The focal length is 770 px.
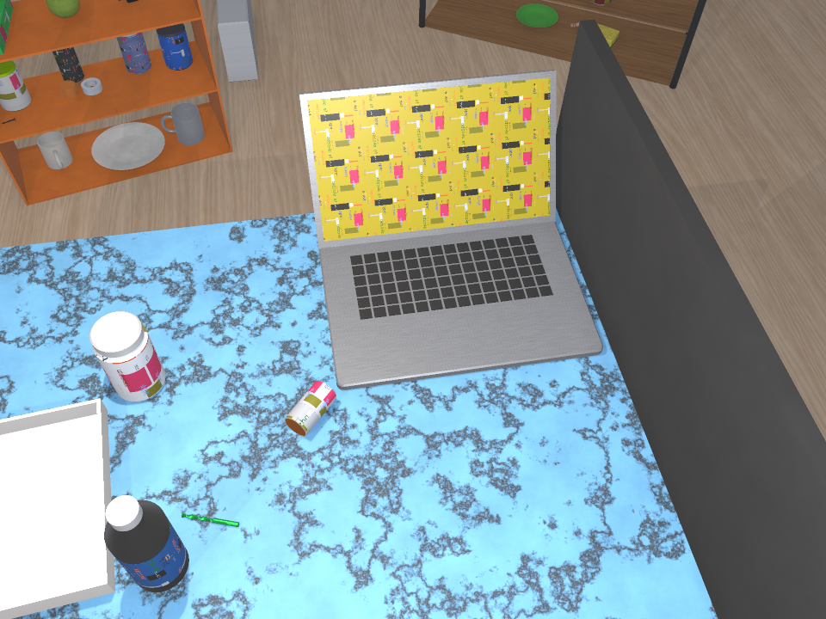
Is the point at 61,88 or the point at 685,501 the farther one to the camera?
the point at 61,88

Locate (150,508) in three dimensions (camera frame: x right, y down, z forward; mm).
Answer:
(-253, 192, 744)

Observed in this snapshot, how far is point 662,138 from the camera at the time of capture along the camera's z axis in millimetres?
2296

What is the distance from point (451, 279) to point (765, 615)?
54.8cm

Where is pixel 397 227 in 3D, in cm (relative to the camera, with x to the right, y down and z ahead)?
(-2.1, -11.7, 109.5)

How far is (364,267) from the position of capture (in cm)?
107.0

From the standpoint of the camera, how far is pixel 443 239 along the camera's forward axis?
1.104 m

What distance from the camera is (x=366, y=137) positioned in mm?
1040

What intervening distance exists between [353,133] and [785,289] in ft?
4.566

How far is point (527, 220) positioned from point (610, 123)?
23.3 centimetres

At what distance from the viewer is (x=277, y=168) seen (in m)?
2.187

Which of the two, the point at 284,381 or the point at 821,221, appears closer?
the point at 284,381

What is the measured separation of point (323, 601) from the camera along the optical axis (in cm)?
81.0

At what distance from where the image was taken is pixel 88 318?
102.4 cm

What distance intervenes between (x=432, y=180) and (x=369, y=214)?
0.099 m

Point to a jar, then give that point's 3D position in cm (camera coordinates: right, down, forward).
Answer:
[127,356], at (-32.4, 5.3, 87.6)

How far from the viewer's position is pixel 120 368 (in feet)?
2.897

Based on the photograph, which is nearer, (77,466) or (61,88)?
(77,466)
